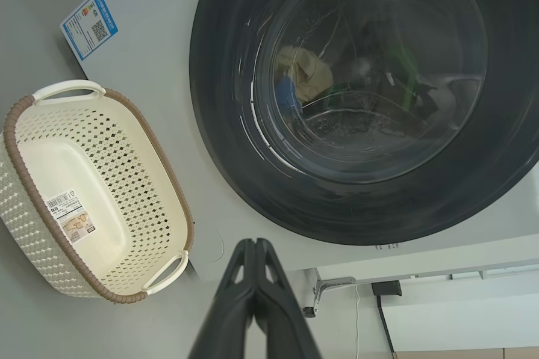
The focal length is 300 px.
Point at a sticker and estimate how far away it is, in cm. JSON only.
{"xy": [88, 25], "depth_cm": 48.7}
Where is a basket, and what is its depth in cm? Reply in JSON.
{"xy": [82, 189], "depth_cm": 49.8}
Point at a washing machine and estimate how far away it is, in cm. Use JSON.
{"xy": [385, 124], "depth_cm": 43.5}
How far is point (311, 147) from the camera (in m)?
0.490
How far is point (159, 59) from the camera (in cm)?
47.2
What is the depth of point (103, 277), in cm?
48.0
